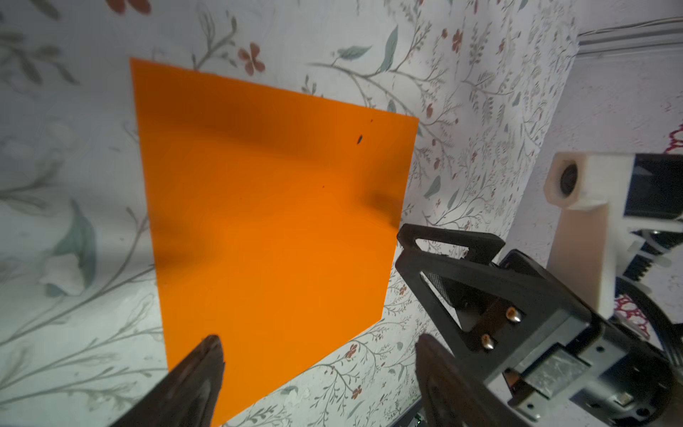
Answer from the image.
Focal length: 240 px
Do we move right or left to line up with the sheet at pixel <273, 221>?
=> left
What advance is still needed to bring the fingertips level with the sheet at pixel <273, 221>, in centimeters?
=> approx. 6.1 centimeters
